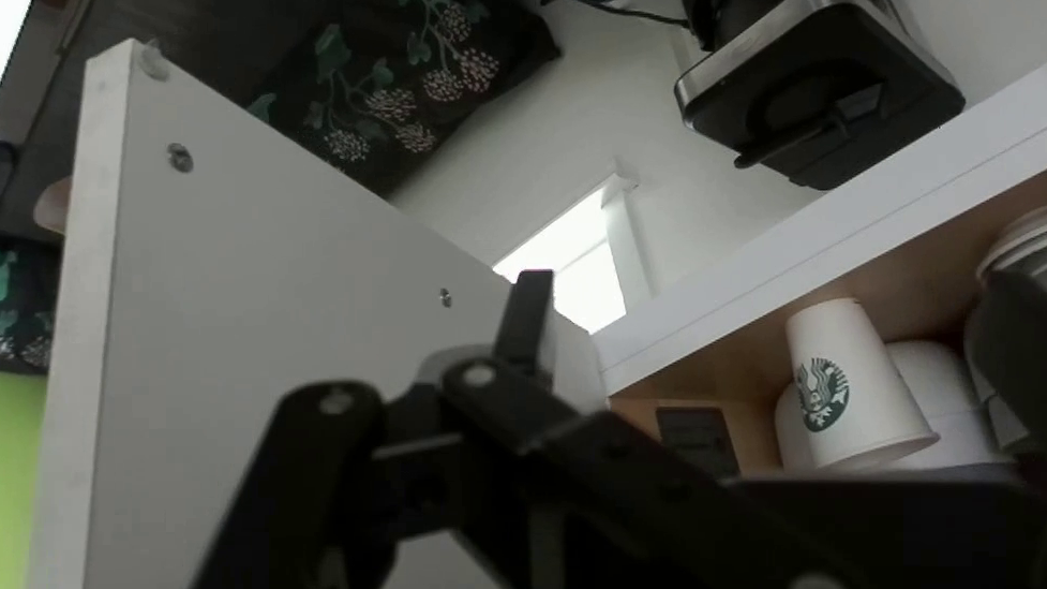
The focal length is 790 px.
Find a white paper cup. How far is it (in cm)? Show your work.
Pixel: (866, 425)
Endpoints: (802, 413), (892, 363)
Size in pixels = sqrt((892 - 802)^2 + (413 - 363)^2) = 103 px
True size ≈ 6.1 cm
Distance = focal length * true size / size in pixels = 790 * 6.1 / 103 = 46.8 cm
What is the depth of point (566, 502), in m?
0.090
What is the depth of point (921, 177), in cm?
43.1
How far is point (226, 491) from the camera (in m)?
0.219
